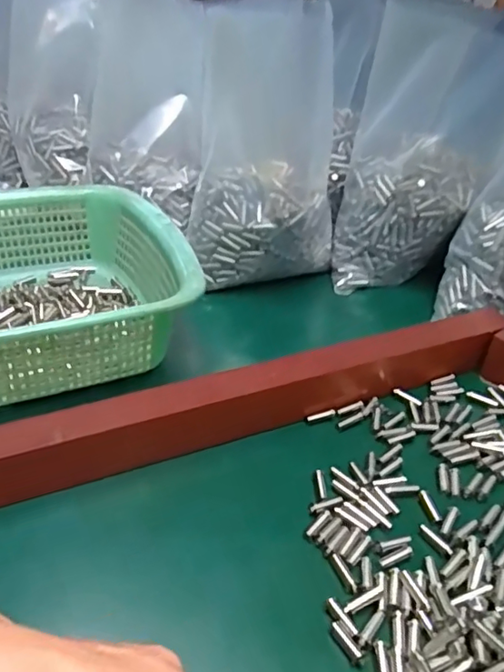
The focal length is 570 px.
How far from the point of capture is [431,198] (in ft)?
1.62

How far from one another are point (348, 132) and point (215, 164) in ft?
0.45

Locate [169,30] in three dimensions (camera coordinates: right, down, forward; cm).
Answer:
(-7.2, -25.9, 50.5)

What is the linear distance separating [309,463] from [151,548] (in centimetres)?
11.1

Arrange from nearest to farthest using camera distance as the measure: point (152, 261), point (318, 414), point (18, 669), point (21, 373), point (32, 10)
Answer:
1. point (18, 669)
2. point (21, 373)
3. point (318, 414)
4. point (152, 261)
5. point (32, 10)

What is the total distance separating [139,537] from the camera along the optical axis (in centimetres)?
29.4

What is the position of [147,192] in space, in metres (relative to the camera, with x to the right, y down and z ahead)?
(-0.097, -0.131, 0.530)

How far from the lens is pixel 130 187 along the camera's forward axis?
0.53 metres

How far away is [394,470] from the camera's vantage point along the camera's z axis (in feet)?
1.14

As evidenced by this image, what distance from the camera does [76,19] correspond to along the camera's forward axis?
61.6 cm

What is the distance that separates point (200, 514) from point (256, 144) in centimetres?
35.4

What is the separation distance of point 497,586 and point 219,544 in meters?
0.14

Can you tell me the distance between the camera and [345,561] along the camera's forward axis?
0.29m

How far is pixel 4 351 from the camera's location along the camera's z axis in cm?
33.3

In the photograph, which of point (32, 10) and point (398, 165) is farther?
point (32, 10)

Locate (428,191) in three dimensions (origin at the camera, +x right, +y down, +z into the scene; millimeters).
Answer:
(147, -120, 500)

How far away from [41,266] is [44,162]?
16.7 cm

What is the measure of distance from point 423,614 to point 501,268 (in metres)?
0.28

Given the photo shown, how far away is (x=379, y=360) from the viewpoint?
38.9cm

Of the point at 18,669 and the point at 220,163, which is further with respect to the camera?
the point at 220,163

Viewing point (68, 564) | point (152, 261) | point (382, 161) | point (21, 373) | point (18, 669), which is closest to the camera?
point (18, 669)

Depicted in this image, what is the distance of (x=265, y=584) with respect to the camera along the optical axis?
28.0cm
